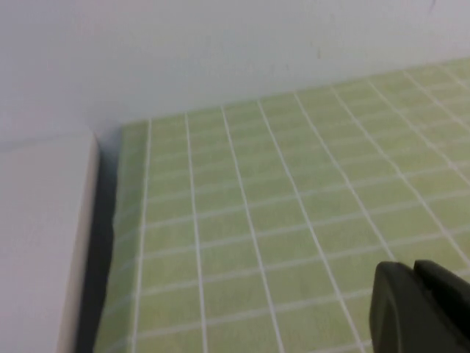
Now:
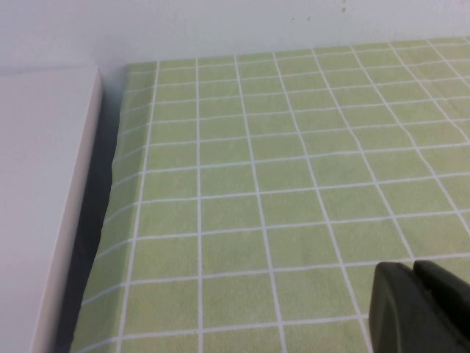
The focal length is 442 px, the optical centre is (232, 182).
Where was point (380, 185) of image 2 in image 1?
[370, 215]
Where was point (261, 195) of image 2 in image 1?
[257, 237]
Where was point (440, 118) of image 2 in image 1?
[422, 144]
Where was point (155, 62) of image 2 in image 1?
[147, 121]
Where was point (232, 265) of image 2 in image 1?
[234, 309]
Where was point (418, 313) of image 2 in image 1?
on the gripper
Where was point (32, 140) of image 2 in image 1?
[36, 208]
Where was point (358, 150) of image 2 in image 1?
[346, 183]
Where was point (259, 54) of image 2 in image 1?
[245, 103]
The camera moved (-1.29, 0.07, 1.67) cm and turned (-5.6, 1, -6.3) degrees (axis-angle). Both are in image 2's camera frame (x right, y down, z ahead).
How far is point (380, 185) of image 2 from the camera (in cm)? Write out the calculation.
Same point in image 1: (370, 215)
Lens distortion: small
With the camera's turn undone = (370, 215) rotated by (5.6, -1, 6.3) degrees = (359, 186)
Disparity in x = 359 - 380 = -21 px
Pixels from centre = 359 - 232 = 127 px
Depth = (focal length × move right - pixels from centre × move ahead) / disparity = (442 × (-1.29) - 127 × 1.67) / (-21) = (-570.18 - 212.09) / (-21) = -782.27 / (-21) = 37.3 cm
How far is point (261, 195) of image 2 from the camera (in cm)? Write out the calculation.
Same point in image 1: (257, 237)
Lens distortion: small
With the camera's turn undone = (257, 237) rotated by (5.6, -1, 6.3) degrees = (245, 196)
Disparity in x = 245 - 261 = -16 px
Pixels from centre = 245 - 232 = 13 px
Depth = (focal length × move right - pixels from centre × move ahead) / disparity = (442 × (-1.29) - 13 × 1.67) / (-16) = (-570.18 - 21.71) / (-16) = -591.89 / (-16) = 37.0 cm
